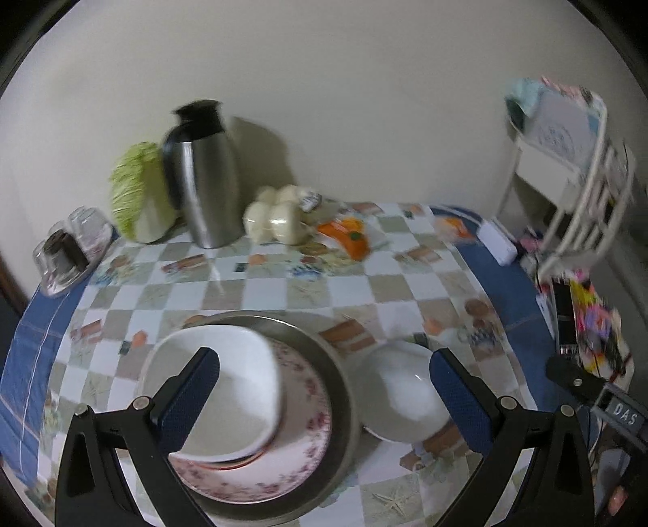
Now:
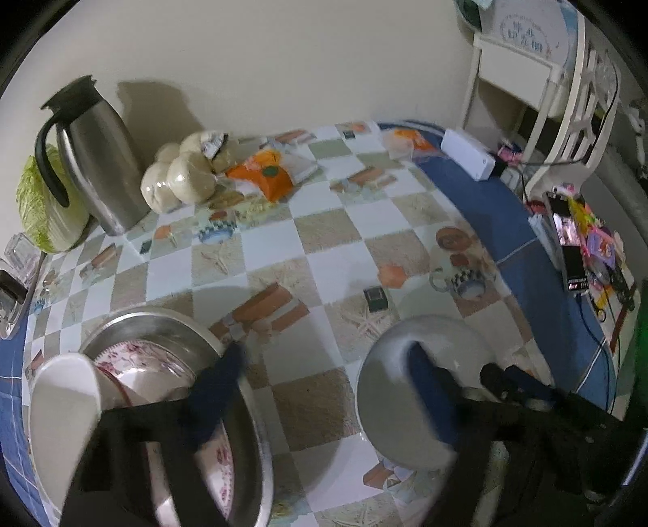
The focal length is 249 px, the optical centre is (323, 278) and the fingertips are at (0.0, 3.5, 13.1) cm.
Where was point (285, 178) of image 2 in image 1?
[364, 243]
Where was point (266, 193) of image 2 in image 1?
[349, 252]
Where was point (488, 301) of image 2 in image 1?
[495, 354]
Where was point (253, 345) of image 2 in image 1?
[334, 358]
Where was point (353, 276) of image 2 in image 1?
[406, 323]
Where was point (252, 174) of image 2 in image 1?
[339, 234]
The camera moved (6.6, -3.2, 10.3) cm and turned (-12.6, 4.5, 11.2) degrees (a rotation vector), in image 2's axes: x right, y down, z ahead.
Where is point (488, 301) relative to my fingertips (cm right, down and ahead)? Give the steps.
Same point in image 1: (495, 354)
Lens distortion: too large to triangulate
Depth by eye ≈ 23.3 cm
Right of the camera ≈ 18.4 cm
Down from the camera ≈ 2.6 cm
From the fingertips = (right, down, depth) − fingertips = (18.4, 2.6, 23.3) − (0.0, 3.5, 13.1) = (18.4, -0.9, 10.2) cm
Between the fingers? no
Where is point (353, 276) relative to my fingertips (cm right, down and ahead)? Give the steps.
Same point in image 1: (406, 323)
Lens distortion: too large to triangulate
Depth by eye ≈ 25.2 cm
Right of the camera = (x − centre x) × depth / focal length = (353 − 323) × 25.2 / 249 = 3.0 cm
Down from the camera = (y − centre y) × depth / focal length = (276 − 278) × 25.2 / 249 = -0.2 cm
From the fingertips = (right, down, depth) − fingertips = (3.0, -0.2, 25.2) − (0.0, 3.5, 13.1) = (3.0, -3.7, 12.1) cm
Between the fingers? no
